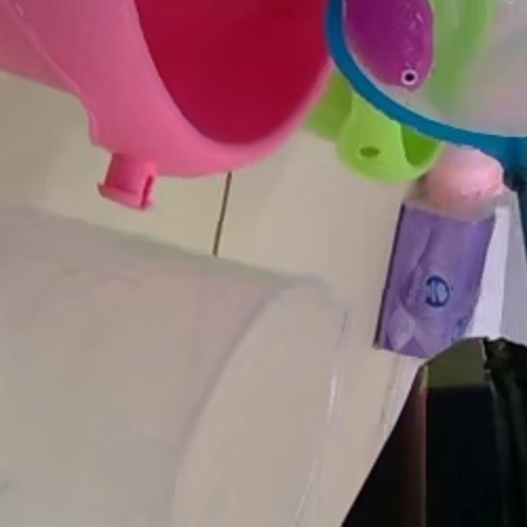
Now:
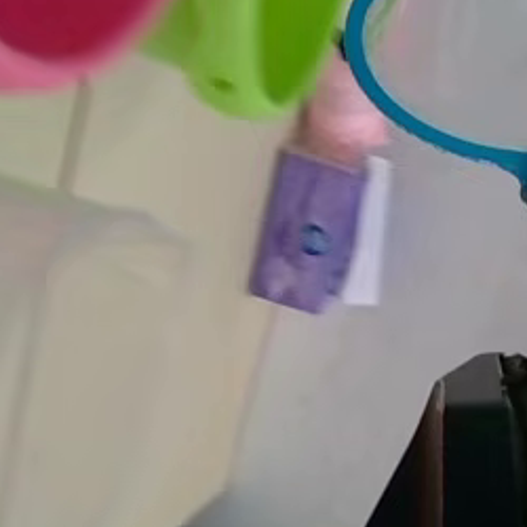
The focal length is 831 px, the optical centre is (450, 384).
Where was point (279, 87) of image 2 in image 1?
[419, 150]
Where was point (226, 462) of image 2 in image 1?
hidden
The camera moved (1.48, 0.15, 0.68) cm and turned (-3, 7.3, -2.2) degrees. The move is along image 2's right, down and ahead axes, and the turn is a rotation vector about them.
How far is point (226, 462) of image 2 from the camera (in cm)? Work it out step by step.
Match in image 1: hidden, so can't triangulate
Depth ≈ 81.9 cm
